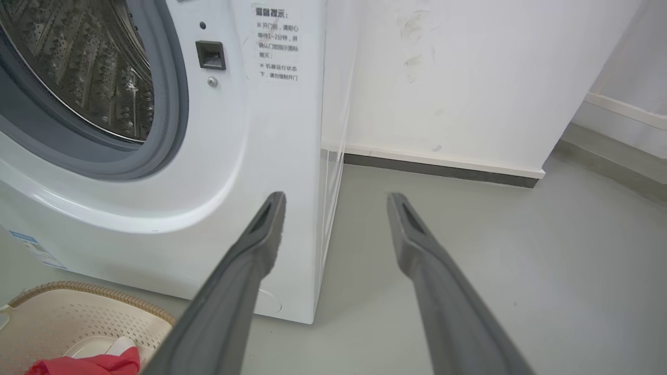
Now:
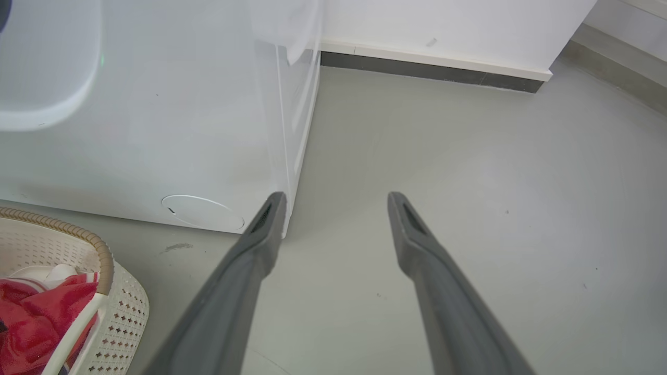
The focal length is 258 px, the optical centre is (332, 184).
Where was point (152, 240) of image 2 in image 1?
hidden
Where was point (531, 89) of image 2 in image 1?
[528, 185]
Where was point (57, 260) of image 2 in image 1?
[120, 332]
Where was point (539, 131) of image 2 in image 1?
[540, 224]
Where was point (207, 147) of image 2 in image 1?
hidden
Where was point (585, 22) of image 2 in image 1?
[574, 122]
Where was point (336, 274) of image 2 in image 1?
[358, 360]
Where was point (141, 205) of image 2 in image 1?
[200, 288]
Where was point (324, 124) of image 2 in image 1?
[347, 215]
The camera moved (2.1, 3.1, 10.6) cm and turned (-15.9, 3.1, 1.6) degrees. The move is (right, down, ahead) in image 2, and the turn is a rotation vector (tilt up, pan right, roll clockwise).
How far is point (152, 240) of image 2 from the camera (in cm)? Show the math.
Same point in image 1: hidden, so can't triangulate
Depth by eye ≈ 43.0 cm
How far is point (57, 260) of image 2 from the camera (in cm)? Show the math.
Same point in image 1: (120, 332)
Lens distortion: too large to triangulate
Depth by eye ≈ 36.6 cm
